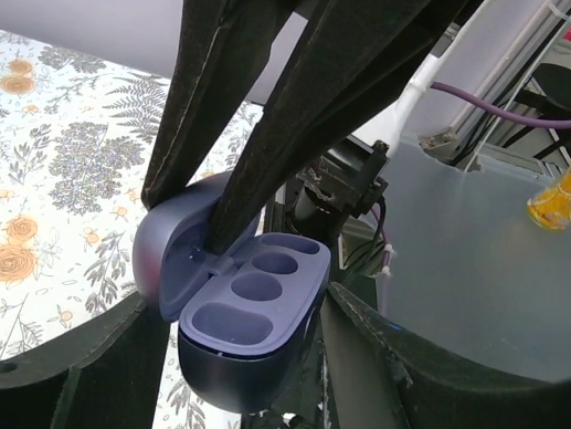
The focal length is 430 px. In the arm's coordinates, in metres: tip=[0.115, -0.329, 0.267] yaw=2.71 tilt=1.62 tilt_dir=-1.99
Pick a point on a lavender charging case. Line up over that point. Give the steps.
Lavender charging case: pixel (242, 304)
Spot straight below the gripper: (245, 289)
Gap right in the picture ≈ -0.009 m
Gap up in the picture ≈ -0.030 m
Picture right, in the arm's axes = (cos(yaw), sin(yaw)) = (cos(2.71), sin(2.71)) = (-0.908, 0.418)
Picture up, in the arm's axes = (-sin(yaw), cos(yaw)) = (-0.418, -0.908)
Move = gap right × picture right + gap up × picture up = -0.009 × (-0.908, 0.418) + (-0.030) × (-0.418, -0.908) = (0.021, 0.023) m
Target = tip + move = (0.115, -0.329) + (0.021, 0.023) = (0.136, -0.306) m
Distance to move = √(0.021² + 0.023²) = 0.031 m
Lined up to begin with (within 0.02 m)? 0.031 ≥ 0.02, so no
